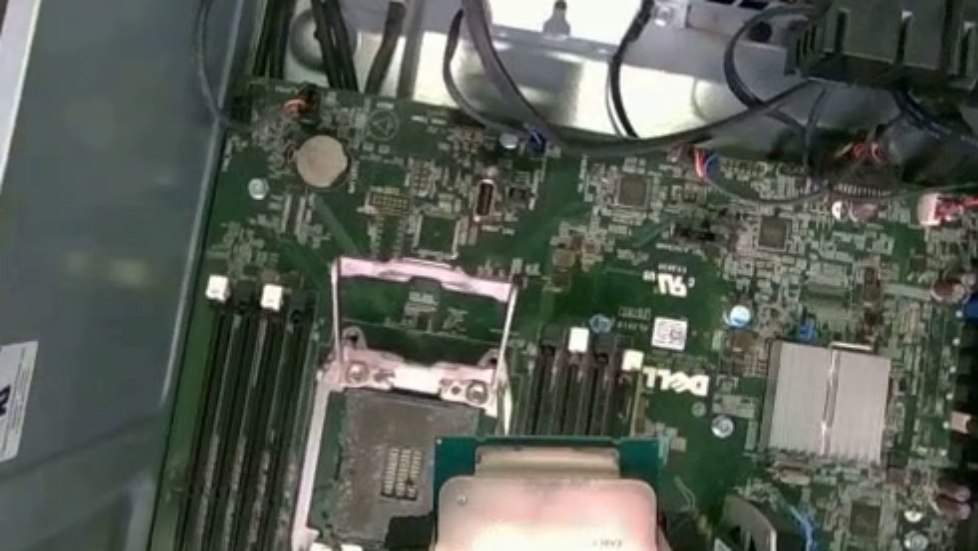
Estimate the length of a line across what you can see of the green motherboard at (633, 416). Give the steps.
Physical span ≈ 30.3 cm
Edge pixels: (183, 352), (946, 461)
Span in the image = √((946 - 183)² + (461 - 352)²) = 771 px
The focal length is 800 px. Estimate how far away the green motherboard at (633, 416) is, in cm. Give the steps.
Distance from the camera = focal length × physical span / span in the image = 800 × 30.3 / 771 = 31.4 cm
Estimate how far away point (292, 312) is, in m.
0.304
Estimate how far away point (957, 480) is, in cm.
30.9
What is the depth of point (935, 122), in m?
0.255
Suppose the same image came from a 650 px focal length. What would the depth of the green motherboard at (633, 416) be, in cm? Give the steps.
Distance from the camera = focal length × physical span / span in the image = 650 × 30.3 / 771 = 25.5 cm
